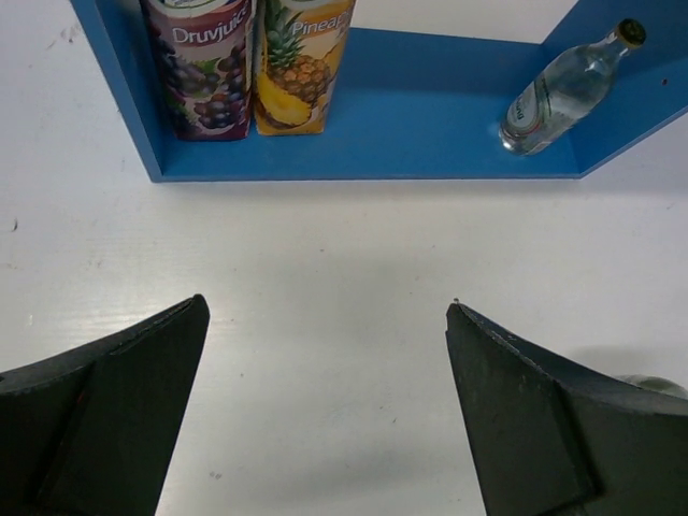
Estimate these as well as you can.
Seen from the camera, point column 17, row 276 lies at a depth of 0.36 meters.
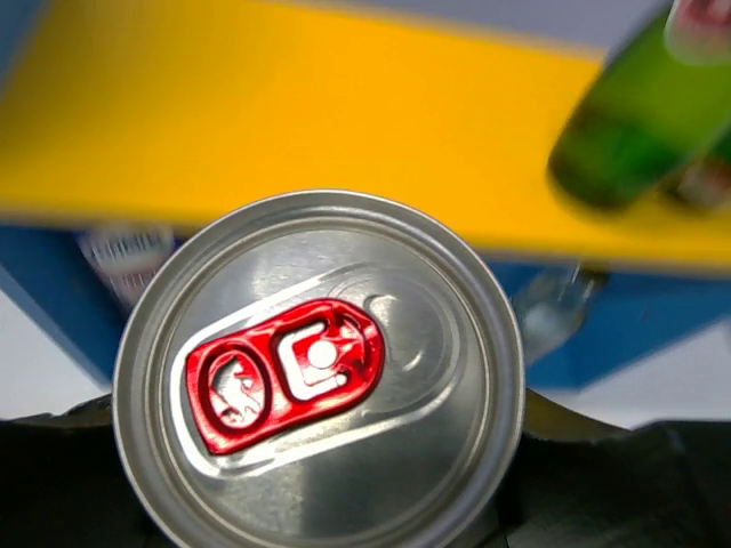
Seen from the camera, point column 573, row 154 lies at a depth of 0.25 meters.
